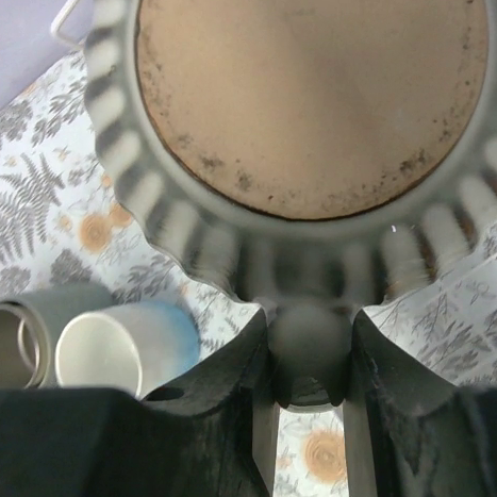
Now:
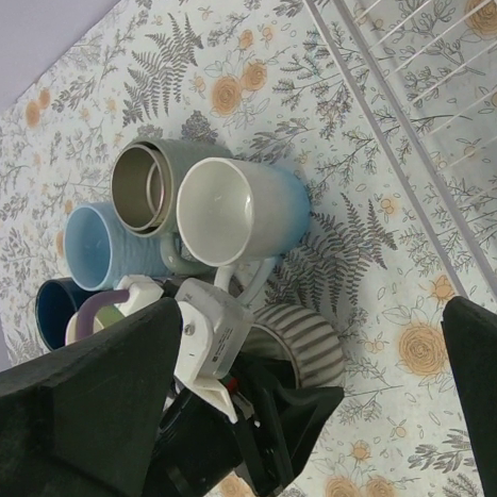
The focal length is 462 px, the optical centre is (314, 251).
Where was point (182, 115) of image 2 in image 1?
[50, 255]
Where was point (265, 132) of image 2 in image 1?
[141, 266]
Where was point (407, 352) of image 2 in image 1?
[314, 462]
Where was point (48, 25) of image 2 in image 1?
out of view
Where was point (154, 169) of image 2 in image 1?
[24, 326]
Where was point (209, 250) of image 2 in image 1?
hidden
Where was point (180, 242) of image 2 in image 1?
hidden
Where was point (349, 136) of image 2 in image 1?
hidden
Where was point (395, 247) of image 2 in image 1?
hidden
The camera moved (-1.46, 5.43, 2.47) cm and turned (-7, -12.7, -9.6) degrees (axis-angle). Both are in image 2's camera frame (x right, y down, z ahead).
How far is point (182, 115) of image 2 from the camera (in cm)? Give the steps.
Same point in image 1: (50, 255)
Lens distortion: small
With the camera's turn undone = (50, 255) rotated by (7, 12.7, 9.6) degrees = (177, 168)
Disparity in y = 168 - 115 = 53 px
Pixels from centre = 168 - 251 = -83 px
Depth = (focal length × move down - pixels from centre × move ahead) / disparity = (462 × 5.43 - (-83) × 2.47) / 53 = (2508.66 - (-205.01)) / 53 = 2713.67 / 53 = 51.2 cm
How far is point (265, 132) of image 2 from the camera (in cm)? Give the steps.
Same point in image 1: (141, 266)
Lens distortion: small
With the camera's turn undone = (141, 266) rotated by (7, 12.7, 9.6) degrees = (254, 191)
Disparity in y = 191 - 132 = 59 px
Pixels from centre = 191 - 251 = -60 px
Depth = (focal length × move down - pixels from centre × move ahead) / disparity = (462 × 5.43 - (-60) × 2.47) / 59 = (2508.66 - (-148.2)) / 59 = 2656.86 / 59 = 45.0 cm
